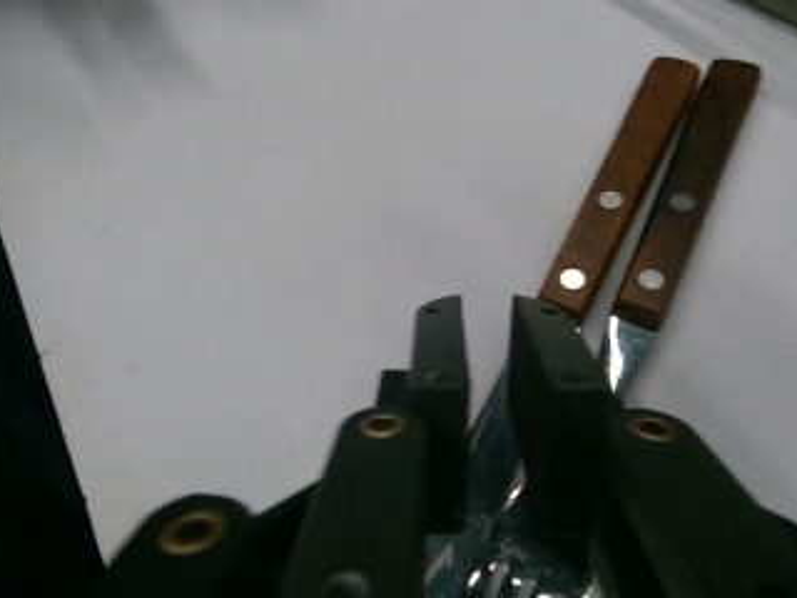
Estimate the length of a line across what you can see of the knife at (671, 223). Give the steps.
True span ~ 1.3 cm
Endpoints: (648, 215), (695, 233)
Span in the image = sqrt((695 - 648)**2 + (233 - 215)**2) = 50 px
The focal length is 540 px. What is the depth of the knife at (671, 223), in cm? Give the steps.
Depth = focal length * true span / span in the image = 540 * 1.3 / 50 = 14.0 cm
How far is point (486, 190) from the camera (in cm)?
17.0
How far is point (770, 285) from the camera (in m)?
0.142
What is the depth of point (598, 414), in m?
0.074
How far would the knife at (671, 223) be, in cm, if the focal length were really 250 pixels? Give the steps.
Depth = focal length * true span / span in the image = 250 * 1.3 / 50 = 6.5 cm
